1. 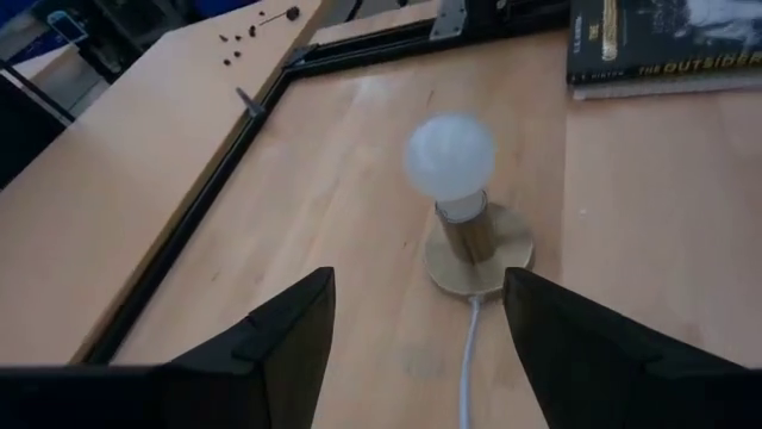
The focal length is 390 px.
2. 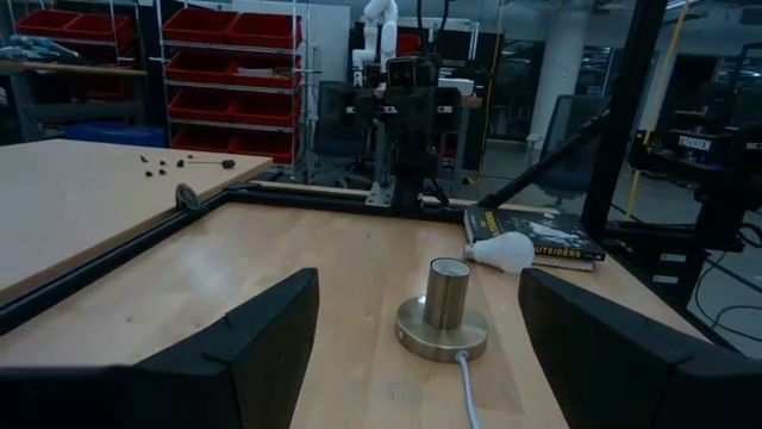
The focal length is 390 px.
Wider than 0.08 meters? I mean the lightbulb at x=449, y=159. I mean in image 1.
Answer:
nope
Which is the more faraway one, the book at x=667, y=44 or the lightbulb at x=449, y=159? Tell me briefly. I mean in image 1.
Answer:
Probably the book.
